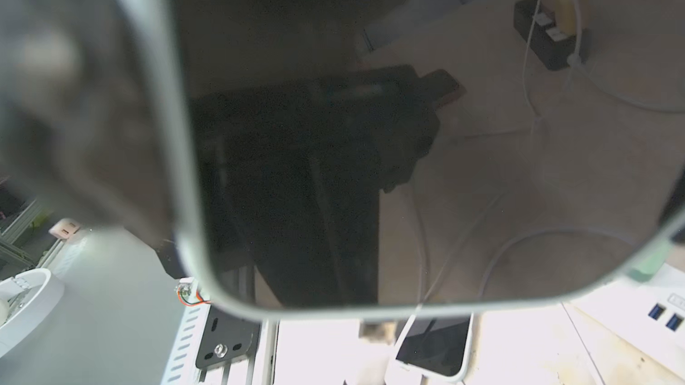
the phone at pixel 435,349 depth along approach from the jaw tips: 10.9 cm
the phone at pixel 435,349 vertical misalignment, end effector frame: 12.0 cm down
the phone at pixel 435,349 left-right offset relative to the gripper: 5.5 cm to the right
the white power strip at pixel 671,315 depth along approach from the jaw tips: 8.0 cm
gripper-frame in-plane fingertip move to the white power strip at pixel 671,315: 19.0 cm to the right and 5.5 cm down
